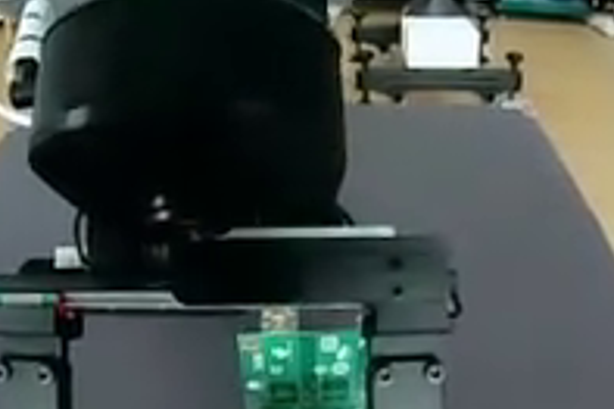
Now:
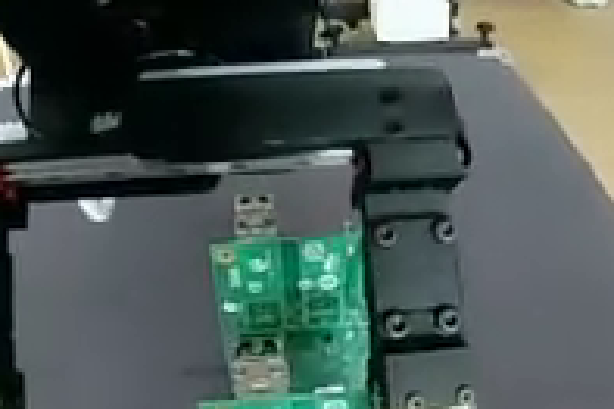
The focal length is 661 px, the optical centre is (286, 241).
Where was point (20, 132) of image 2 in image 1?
[77, 260]
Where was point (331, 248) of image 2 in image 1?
[344, 341]
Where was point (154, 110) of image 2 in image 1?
[194, 259]
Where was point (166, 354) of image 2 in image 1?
[191, 400]
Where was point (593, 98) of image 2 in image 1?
out of view
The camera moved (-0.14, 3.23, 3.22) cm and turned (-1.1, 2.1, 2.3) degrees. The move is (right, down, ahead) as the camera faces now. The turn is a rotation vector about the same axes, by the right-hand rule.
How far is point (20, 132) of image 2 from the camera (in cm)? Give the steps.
Same point in image 1: (77, 260)
Lens distortion: too large to triangulate
Depth ≈ 15.9 cm
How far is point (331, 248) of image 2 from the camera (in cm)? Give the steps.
Same point in image 1: (344, 341)
Lens distortion: small
Without the rotation = (344, 341) rotated by (1.1, -2.1, -2.3) degrees = (323, 326)
Disparity in y = 326 − 248 = 78 px
Pixels from centre = 326 − 241 = 85 px
Depth = (focal length × move down − pixels from centre × move ahead) / disparity = (661 × 3.23 − 85 × 3.22) / 78 = (2135.03 − 273.7) / 78 = 1861.33 / 78 = 23.9 cm
